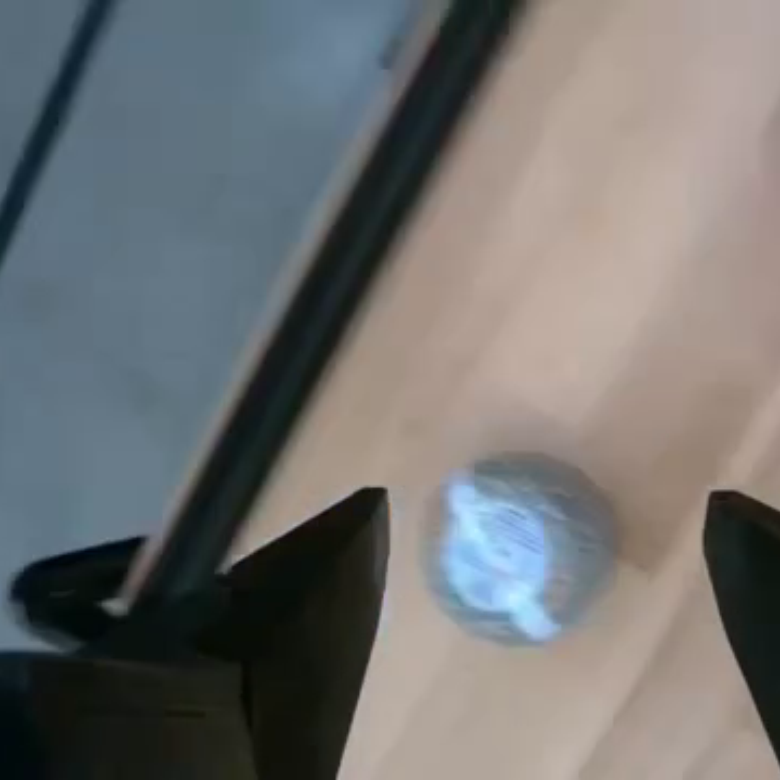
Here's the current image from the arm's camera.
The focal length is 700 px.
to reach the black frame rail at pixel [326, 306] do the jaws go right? No
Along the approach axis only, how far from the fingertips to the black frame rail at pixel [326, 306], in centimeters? 16.1 cm
